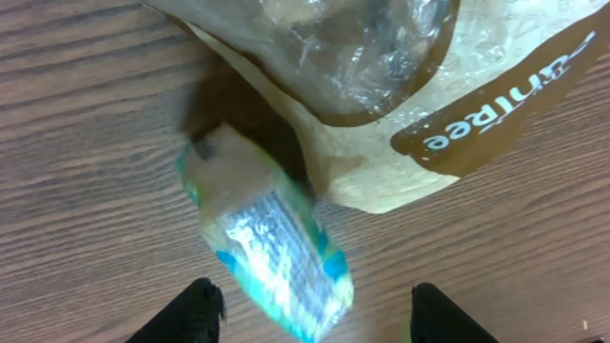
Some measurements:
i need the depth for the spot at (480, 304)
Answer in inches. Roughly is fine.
approximately 10 in
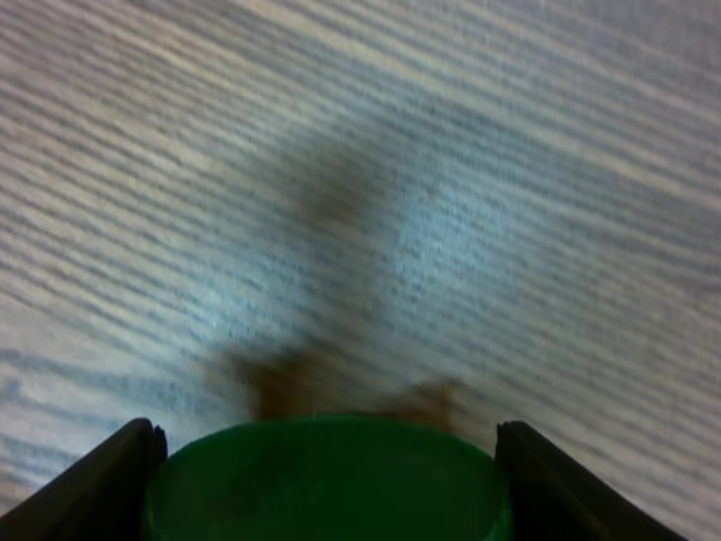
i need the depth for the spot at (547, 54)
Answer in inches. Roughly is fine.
approximately 5 in
